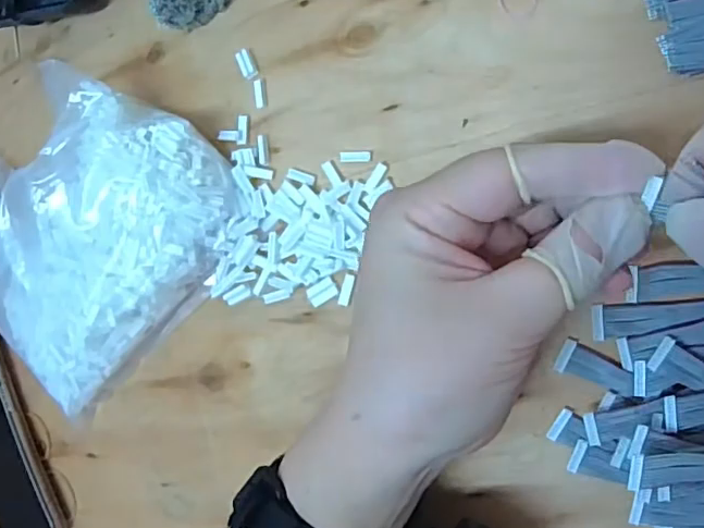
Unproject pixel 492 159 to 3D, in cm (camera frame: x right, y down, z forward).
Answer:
(4.0, -3.0, 18.9)

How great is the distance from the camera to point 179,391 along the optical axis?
32.8 centimetres

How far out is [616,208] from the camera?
0.582 ft

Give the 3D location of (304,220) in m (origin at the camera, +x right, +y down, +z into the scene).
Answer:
(-0.020, -0.019, 0.287)

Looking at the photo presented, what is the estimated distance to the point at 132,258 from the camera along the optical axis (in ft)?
0.948

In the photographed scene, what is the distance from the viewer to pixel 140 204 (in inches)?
11.29

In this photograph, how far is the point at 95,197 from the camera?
0.936 ft

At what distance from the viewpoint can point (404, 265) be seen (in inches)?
7.56

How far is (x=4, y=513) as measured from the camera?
15.08 inches

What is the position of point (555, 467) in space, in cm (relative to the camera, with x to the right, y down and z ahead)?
(8.0, 8.1, 25.0)

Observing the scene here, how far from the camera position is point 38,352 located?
1.055 feet

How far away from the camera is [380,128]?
0.278m
